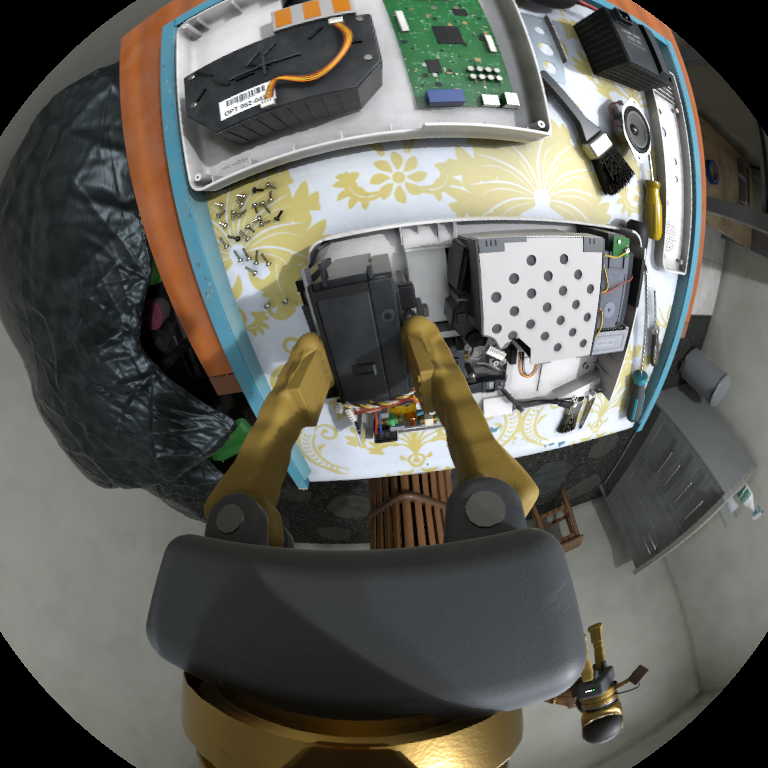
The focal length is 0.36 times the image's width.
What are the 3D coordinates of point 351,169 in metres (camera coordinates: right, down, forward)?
(-0.027, -0.178, 0.179)

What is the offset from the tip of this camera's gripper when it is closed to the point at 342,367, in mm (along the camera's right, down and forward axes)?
(-12, 8, -2)

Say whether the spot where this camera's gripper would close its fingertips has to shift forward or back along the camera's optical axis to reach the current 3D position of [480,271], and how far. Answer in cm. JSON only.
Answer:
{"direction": "forward", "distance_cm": 2.5}

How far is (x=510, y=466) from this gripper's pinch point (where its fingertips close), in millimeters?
91

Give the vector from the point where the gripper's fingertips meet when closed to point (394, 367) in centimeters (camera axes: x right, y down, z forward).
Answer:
(1.4, 0.8, 0.0)

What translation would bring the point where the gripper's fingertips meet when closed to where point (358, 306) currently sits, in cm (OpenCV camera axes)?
(-0.2, -1.7, -2.0)

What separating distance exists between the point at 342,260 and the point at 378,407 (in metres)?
0.09

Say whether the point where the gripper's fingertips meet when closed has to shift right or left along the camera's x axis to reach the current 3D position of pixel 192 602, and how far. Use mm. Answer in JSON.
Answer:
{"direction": "left", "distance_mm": 28}

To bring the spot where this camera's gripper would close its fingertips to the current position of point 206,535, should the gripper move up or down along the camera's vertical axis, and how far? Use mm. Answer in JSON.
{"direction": "down", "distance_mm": 57}

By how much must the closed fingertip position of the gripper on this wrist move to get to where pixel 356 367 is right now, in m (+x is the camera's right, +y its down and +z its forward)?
(-0.005, 0.008, -0.003)

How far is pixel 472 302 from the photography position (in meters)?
0.20

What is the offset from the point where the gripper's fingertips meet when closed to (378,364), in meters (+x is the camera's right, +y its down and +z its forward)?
(0.006, 0.007, -0.003)

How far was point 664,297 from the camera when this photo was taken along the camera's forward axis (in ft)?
0.73

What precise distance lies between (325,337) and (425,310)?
0.177 feet

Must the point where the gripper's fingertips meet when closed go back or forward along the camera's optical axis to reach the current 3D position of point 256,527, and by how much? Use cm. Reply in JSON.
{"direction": "back", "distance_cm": 7.7}

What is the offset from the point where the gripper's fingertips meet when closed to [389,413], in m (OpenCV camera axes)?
(0.014, 0.048, 0.158)

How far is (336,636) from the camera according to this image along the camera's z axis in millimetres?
29

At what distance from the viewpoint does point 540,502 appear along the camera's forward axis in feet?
6.09

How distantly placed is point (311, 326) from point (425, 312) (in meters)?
0.06

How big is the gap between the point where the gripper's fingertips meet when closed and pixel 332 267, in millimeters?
50
